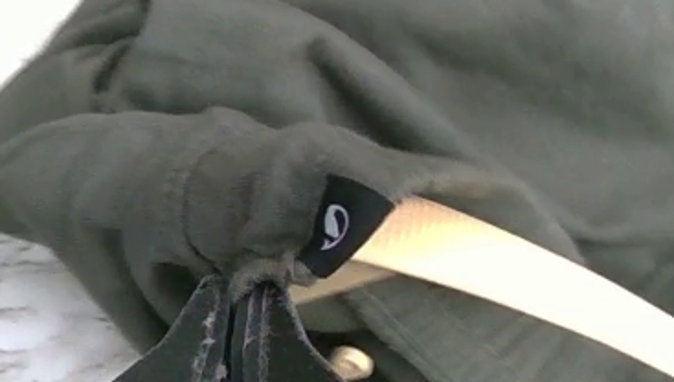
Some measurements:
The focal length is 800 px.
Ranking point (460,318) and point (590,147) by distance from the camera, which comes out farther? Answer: point (590,147)
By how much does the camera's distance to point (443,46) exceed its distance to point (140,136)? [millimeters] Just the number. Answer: 69
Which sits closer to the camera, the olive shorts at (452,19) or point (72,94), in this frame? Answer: point (72,94)
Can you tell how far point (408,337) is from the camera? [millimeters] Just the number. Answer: 195
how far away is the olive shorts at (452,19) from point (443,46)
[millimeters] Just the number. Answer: 9
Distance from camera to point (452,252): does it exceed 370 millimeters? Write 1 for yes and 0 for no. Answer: 0
